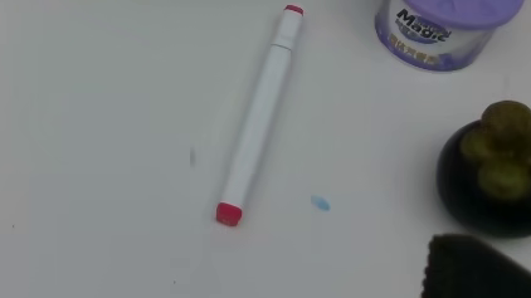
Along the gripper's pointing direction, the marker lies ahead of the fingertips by 38.9 centimetres.
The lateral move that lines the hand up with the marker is 7.4 centimetres to the right.
